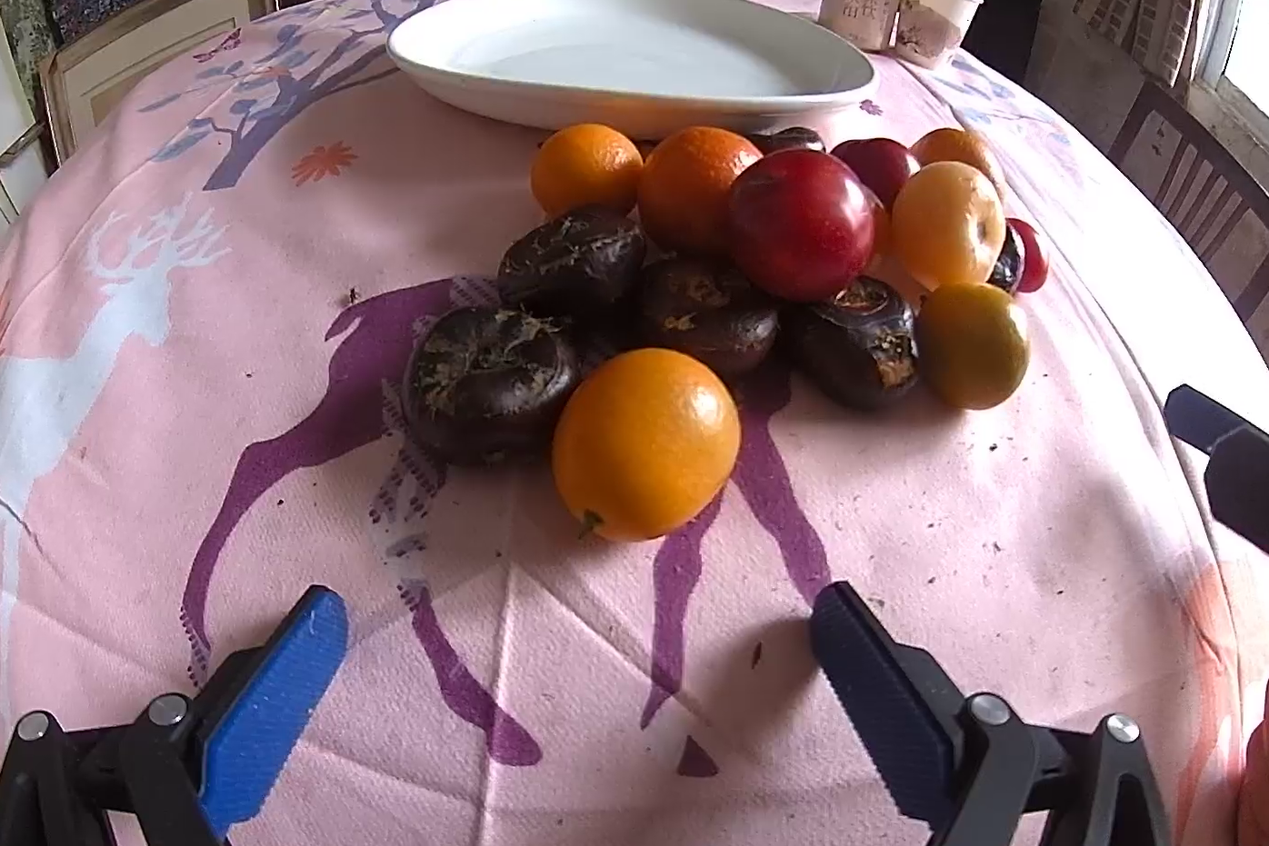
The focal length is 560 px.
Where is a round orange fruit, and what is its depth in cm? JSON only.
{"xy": [648, 435], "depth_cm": 10.0}
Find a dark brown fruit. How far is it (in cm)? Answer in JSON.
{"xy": [492, 378], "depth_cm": 12.0}
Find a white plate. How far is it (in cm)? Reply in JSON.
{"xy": [638, 58], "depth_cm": 26.6}
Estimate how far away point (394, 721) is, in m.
0.099
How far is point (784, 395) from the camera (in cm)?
14.2
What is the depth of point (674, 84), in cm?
24.4
